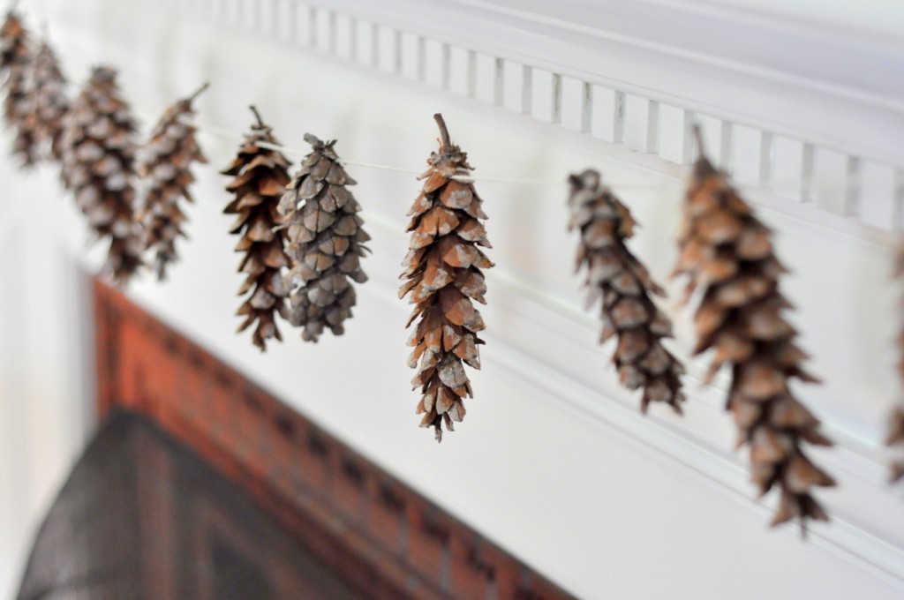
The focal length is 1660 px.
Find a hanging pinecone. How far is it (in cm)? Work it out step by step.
Position in the image: (751, 340)
Edges: (700, 147), (802, 527)
Apparent size = sqrt((802 - 700)**2 + (527 - 147)**2) = 393 px
Real size ~ 13.5 cm
Distance from the camera = focal length * real size / apparent size = 1660 * 13.5 / 393 = 57.0 cm
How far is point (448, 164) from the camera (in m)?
0.682
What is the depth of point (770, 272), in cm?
56.7
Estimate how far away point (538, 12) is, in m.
0.736
